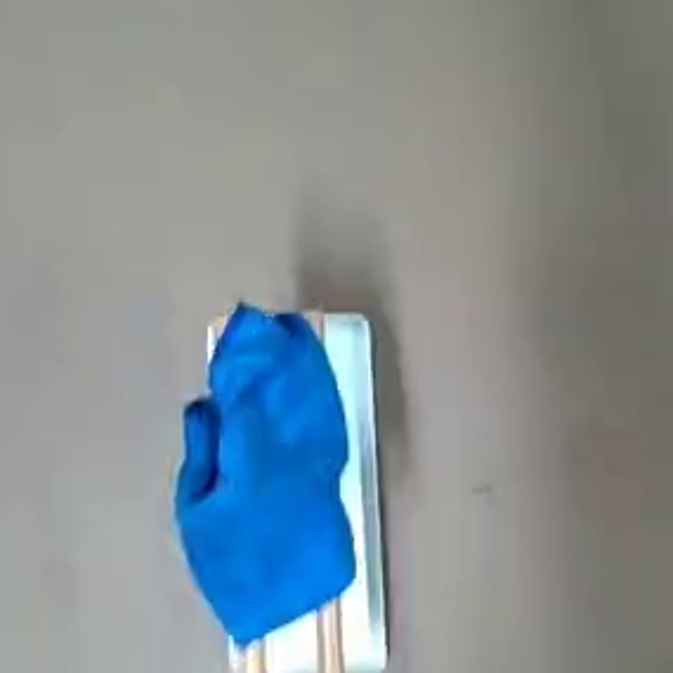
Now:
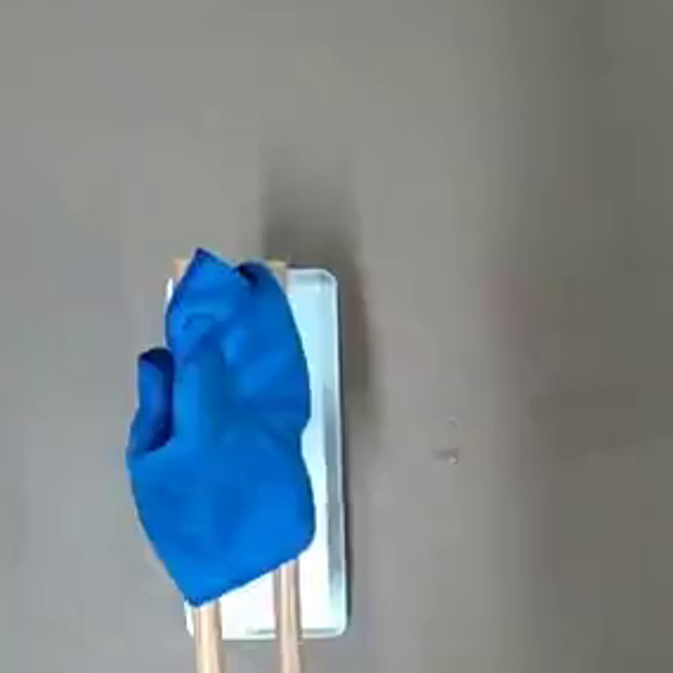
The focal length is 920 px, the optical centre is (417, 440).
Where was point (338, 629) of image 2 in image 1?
[380, 666]
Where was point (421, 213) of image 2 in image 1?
[450, 258]
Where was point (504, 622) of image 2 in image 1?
[538, 653]
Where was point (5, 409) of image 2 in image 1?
[55, 453]
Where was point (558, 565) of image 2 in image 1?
[590, 597]
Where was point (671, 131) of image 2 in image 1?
out of view
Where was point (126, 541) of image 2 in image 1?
[171, 578]
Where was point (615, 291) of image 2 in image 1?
[640, 329]
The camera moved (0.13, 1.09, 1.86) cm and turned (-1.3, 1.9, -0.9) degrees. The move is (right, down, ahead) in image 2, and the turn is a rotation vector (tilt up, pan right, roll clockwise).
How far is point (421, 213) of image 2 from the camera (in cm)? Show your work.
Match in image 1: (450, 258)
Lens distortion: small
Corrected for the turn = (450, 258) rotated by (1.3, -1.9, 0.9) degrees = (423, 237)
Shift in y = 237 − 213 = 24 px
Pixels from centre = 237 − 440 = -203 px
Depth = (focal length × move down − pixels from centre × move ahead) ÷ shift = (920 × 1.09 − (-203) × 1.86) ÷ 24 = (1002.8 − (-377.58)) ÷ 24 = 1380.38 ÷ 24 = 57.5 cm
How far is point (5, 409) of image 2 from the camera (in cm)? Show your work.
Match in image 1: (55, 453)
Lens distortion: small
Corrected for the turn = (55, 453) rotated by (1.3, -1.9, 0.9) degrees = (19, 426)
Shift in y = 426 − 409 = 17 px
Pixels from centre = 426 − 440 = -14 px
Depth = (focal length × move down − pixels from centre × move ahead) ÷ shift = (920 × 1.09 − (-14) × 1.86) ÷ 17 = (1002.8 − (-26.04)) ÷ 17 = 1028.84 ÷ 17 = 60.5 cm
